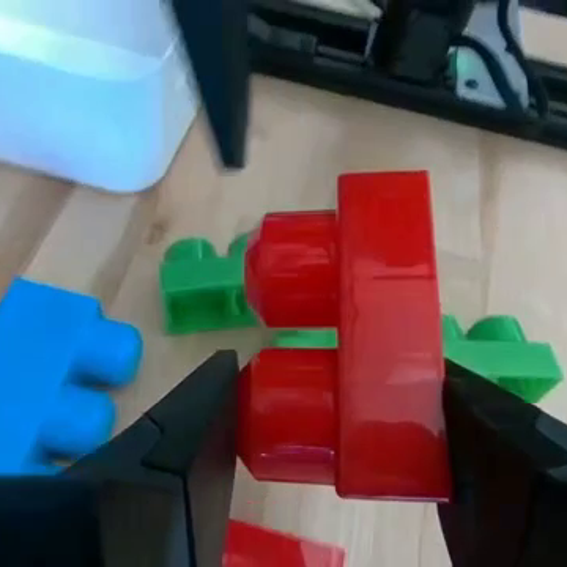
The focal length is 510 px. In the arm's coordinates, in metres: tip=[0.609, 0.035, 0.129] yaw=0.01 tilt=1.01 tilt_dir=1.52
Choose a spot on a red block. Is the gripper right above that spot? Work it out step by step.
Red block: pixel (340, 419)
Where the gripper would land: (324, 372)
Error right in the picture ≈ -0.001 m
Error up in the picture ≈ -0.017 m
Picture right, in the arm's axes = (cos(yaw), sin(yaw)) = (cos(0.01), sin(0.01)) = (1.000, 0.010)
Picture up, in the arm's axes = (-sin(yaw), cos(yaw)) = (-0.010, 1.000)
Move = error right × picture right + error up × picture up = -0.001 × (1.000, 0.010) + (-0.017) × (-0.010, 1.000) = (-0.001, -0.017) m
Target = tip + move = (0.609, 0.035) + (-0.001, -0.017) = (0.608, 0.018) m
Length of the move = √((-0.001)² + (-0.017)²) = 0.017 m
Lined up (within 0.02 m)? 0.017 < 0.02, so yes
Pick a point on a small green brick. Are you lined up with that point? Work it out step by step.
Small green brick: pixel (203, 300)
Where the gripper would land: (324, 372)
Error right in the picture ≈ -0.034 m
Error up in the picture ≈ 0.081 m
Picture right, in the arm's axes = (cos(yaw), sin(yaw)) = (cos(0.01), sin(0.01)) = (1.000, 0.010)
Picture up, in the arm's axes = (-sin(yaw), cos(yaw)) = (-0.010, 1.000)
Move = error right × picture right + error up × picture up = -0.034 × (1.000, 0.010) + 0.081 × (-0.010, 1.000) = (-0.035, 0.081) m
Target = tip + move = (0.609, 0.035) + (-0.035, 0.081) = (0.574, 0.116) m
Length of the move = √((-0.035)² + 0.081²) = 0.088 m
Lined up (within 0.02 m)? 0.088 ≥ 0.02, so no
